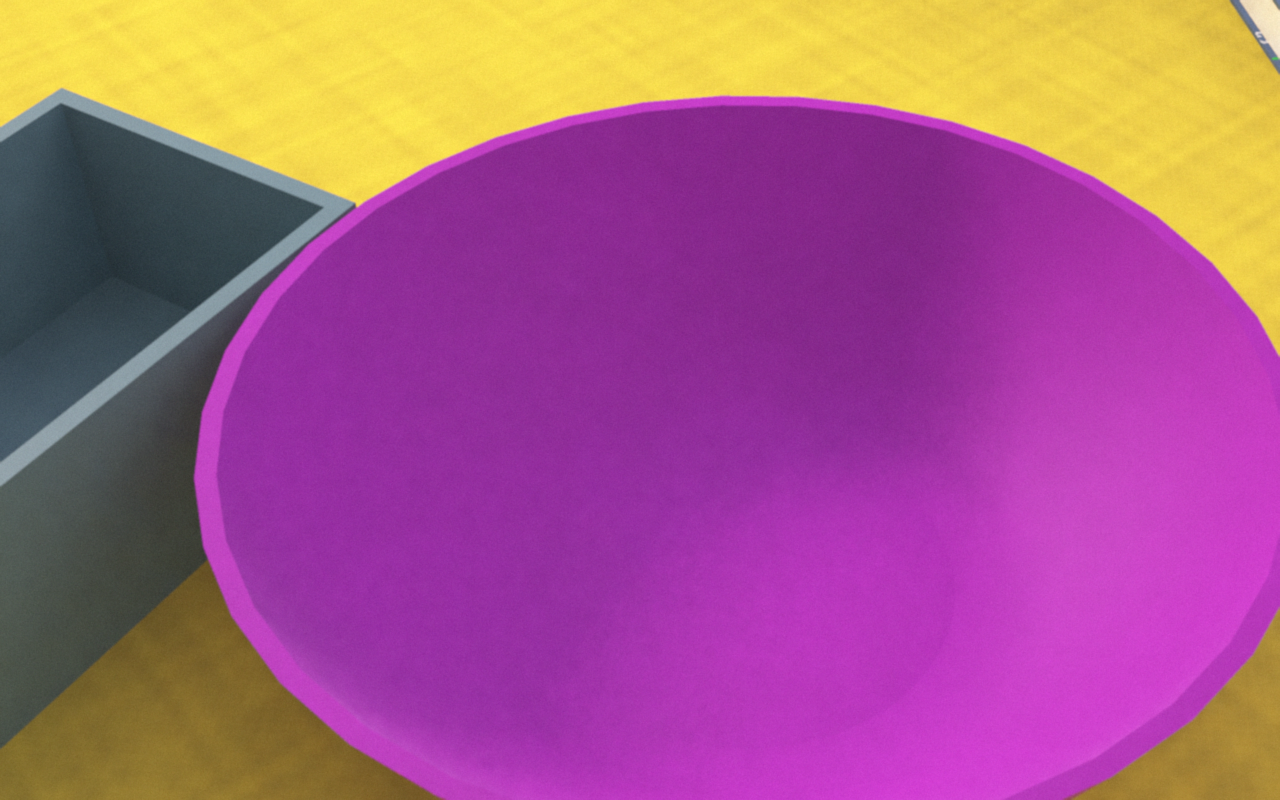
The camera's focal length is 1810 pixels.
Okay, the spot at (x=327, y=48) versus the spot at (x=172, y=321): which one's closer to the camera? In the depth comparison of the spot at (x=327, y=48) and the spot at (x=172, y=321), the closer one is the spot at (x=172, y=321).
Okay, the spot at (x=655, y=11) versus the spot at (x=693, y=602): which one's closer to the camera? In the depth comparison of the spot at (x=655, y=11) and the spot at (x=693, y=602), the closer one is the spot at (x=693, y=602).
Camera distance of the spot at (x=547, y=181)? Measured from the camera, the spot at (x=547, y=181) is 30.9 centimeters away.
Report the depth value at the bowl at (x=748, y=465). From the look of it, the bowl at (x=748, y=465) is 30.1 centimeters from the camera.
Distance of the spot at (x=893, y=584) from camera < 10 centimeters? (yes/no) No
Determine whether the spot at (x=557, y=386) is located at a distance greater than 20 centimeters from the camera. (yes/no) Yes
